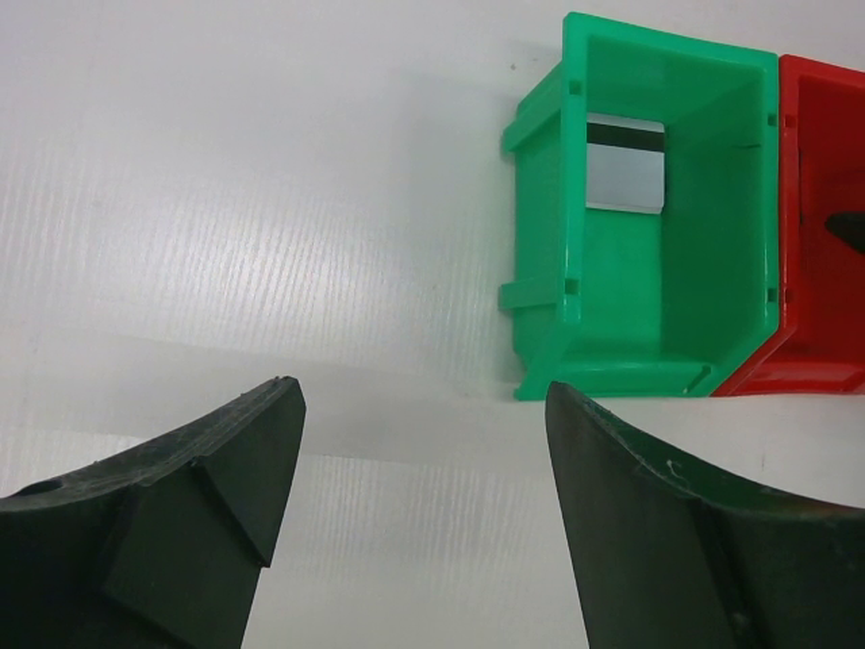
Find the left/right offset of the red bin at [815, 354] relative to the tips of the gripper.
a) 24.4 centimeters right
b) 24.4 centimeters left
a
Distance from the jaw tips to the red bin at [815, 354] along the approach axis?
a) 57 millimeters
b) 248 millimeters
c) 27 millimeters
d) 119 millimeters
d
